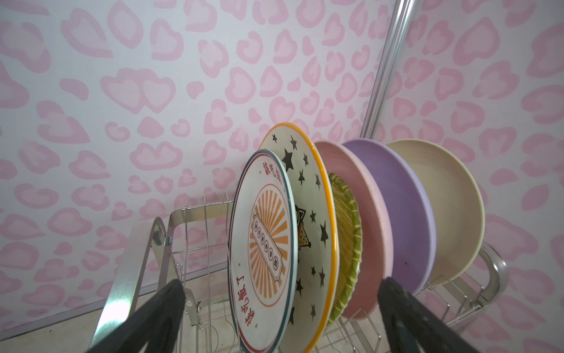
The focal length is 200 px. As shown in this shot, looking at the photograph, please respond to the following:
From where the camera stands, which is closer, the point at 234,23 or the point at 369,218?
the point at 369,218

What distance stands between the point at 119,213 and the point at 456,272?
0.64 metres

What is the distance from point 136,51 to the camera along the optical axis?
14.11 inches

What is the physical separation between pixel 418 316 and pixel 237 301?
0.771 ft

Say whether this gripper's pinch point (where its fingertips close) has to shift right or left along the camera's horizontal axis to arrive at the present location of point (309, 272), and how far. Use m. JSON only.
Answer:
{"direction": "right", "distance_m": 0.024}

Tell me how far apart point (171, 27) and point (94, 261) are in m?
0.55

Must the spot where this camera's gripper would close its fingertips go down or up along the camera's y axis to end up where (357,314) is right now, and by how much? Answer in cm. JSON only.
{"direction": "down", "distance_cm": 7.2}

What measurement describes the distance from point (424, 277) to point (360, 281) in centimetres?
6.3

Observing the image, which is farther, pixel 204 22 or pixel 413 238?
pixel 204 22

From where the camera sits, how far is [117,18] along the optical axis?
1.086ft

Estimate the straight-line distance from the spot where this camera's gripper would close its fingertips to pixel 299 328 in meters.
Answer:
0.10

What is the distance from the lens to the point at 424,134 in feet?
1.68

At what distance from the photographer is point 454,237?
0.23 m

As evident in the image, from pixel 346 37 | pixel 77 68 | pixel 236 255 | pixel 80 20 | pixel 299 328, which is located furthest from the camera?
pixel 346 37

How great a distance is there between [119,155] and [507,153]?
2.572 feet

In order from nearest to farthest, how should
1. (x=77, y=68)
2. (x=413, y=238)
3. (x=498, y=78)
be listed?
1. (x=413, y=238)
2. (x=77, y=68)
3. (x=498, y=78)

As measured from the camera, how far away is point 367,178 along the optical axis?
0.581ft

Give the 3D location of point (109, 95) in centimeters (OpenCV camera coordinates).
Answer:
(-32.0, -14.4, 37.0)

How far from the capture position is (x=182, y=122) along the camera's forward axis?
0.44 meters

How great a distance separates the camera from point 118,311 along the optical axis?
154mm

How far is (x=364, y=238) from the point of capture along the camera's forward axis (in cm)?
18.1

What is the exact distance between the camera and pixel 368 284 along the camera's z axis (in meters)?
0.18

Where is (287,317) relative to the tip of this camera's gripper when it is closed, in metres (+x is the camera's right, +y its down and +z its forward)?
(0.005, 0.046, 0.052)

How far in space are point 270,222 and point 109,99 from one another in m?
0.40

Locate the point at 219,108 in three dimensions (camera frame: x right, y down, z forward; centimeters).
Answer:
(-14.0, -15.0, 45.8)

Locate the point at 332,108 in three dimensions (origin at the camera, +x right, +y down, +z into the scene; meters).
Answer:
(0.152, -0.185, 0.571)

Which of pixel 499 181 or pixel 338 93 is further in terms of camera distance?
pixel 338 93
